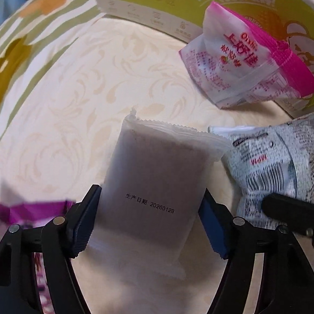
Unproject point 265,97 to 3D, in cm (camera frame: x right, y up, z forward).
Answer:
(8.6, 4.5, 10.5)

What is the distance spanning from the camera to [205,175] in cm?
10.0

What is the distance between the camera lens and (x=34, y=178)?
12.9 centimetres

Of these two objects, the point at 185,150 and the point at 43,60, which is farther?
the point at 43,60

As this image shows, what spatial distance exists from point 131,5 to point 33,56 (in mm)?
421

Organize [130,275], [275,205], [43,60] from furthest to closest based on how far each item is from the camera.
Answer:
[43,60], [130,275], [275,205]

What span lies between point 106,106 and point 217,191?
12.4cm

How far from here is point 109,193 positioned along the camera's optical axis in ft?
0.323

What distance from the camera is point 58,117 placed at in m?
0.141

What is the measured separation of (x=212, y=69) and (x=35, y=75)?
0.450m

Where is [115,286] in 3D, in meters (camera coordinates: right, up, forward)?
(-0.038, -0.126, 0.121)

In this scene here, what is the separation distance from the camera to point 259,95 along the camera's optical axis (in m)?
0.104

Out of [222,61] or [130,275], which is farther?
[130,275]

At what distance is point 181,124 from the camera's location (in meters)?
0.144

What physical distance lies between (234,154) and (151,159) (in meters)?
0.062

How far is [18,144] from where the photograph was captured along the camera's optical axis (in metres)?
0.135

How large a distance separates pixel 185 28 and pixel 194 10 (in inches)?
1.17

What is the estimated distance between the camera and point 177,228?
96 millimetres

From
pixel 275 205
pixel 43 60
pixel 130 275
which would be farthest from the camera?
pixel 43 60

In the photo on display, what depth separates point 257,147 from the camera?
3.92 inches

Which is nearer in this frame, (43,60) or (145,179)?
(145,179)

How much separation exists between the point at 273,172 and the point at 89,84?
0.177m

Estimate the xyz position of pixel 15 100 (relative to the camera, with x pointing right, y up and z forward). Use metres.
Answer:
(-0.385, 0.146, 0.314)
